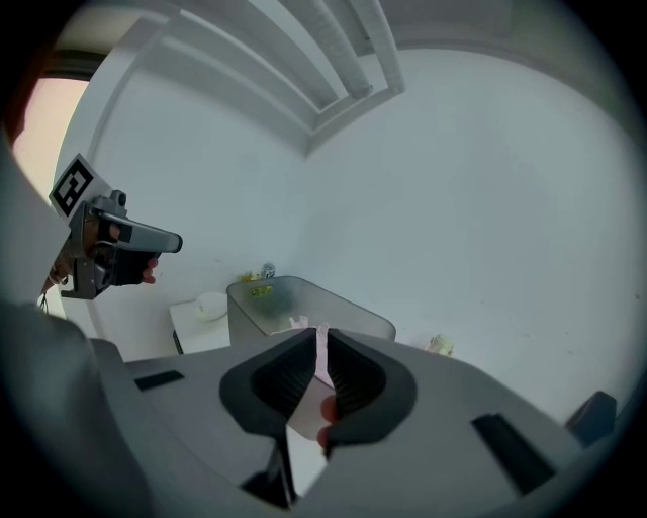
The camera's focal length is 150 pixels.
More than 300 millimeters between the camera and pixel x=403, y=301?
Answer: yes
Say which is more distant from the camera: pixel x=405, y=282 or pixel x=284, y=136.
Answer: pixel x=284, y=136
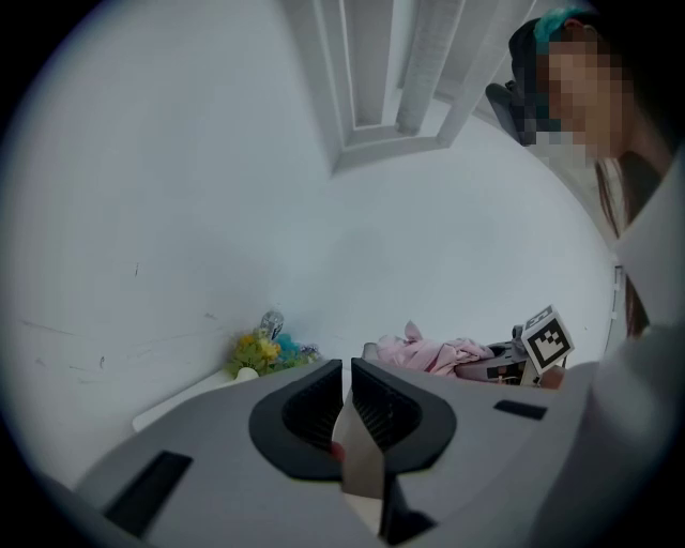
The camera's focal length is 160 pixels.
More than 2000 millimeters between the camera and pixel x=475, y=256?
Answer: no
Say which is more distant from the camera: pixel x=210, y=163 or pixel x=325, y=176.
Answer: pixel x=325, y=176
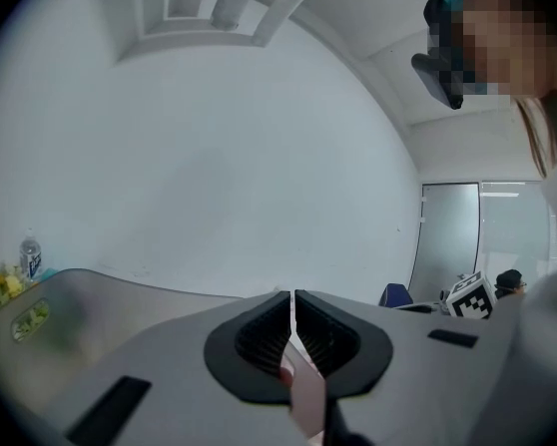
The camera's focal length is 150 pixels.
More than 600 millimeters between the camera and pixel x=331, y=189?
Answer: yes
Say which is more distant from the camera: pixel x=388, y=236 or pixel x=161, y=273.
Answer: pixel x=388, y=236
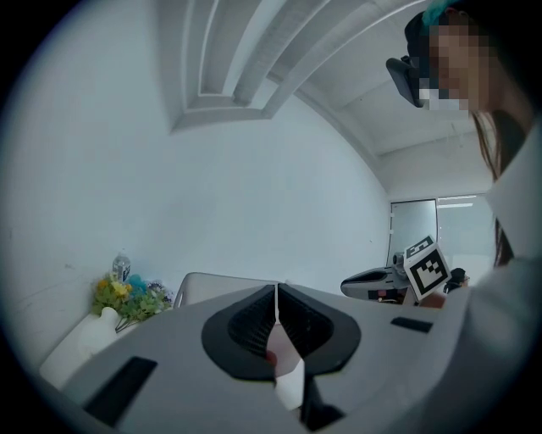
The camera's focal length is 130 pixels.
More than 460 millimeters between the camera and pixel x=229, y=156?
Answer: yes
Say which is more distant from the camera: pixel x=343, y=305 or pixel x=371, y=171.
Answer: pixel x=371, y=171
